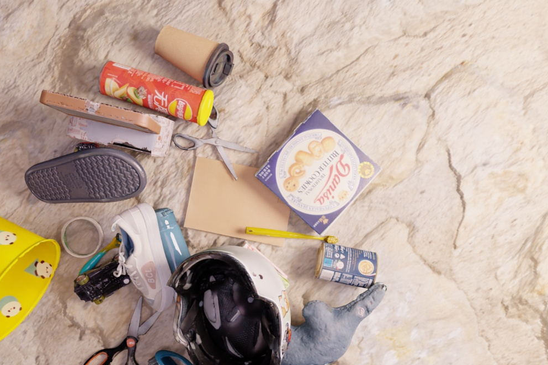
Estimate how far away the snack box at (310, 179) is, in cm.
100.3
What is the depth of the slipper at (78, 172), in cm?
97.9
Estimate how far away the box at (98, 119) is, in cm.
90.9
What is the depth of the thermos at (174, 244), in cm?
102.5
